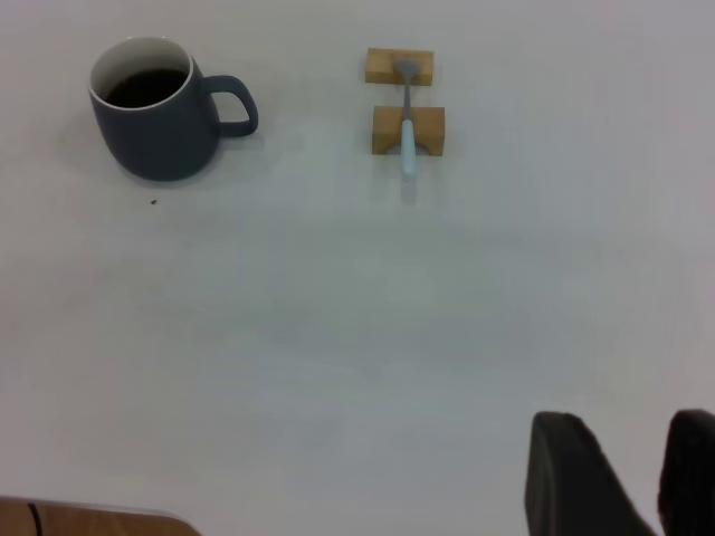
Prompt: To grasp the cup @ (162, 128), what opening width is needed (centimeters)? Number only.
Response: 10

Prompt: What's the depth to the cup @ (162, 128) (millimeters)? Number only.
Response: 521

